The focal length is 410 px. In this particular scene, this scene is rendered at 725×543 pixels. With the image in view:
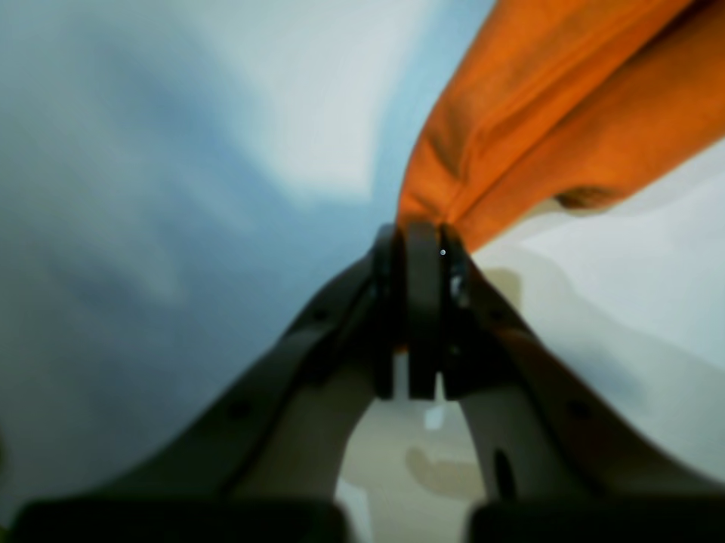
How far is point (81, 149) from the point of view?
0.798ft

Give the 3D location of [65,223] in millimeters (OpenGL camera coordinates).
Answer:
(-170, 28, -259)

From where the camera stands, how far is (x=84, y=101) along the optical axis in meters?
0.23

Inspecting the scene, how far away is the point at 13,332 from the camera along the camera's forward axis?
29.8 cm

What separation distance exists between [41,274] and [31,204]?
0.138 ft

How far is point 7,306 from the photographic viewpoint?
0.30 m

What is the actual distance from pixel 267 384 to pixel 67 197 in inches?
9.74

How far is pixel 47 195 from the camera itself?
0.26 m

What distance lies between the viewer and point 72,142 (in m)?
0.24

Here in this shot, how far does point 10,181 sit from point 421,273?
0.29 m

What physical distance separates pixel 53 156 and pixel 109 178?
1.64 inches

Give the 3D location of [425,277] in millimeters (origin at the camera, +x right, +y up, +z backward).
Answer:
(15, -2, -96)

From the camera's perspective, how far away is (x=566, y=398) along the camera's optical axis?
60 mm

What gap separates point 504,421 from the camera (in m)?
0.07

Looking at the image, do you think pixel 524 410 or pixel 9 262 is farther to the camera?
pixel 9 262

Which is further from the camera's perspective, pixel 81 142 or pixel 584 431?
pixel 81 142
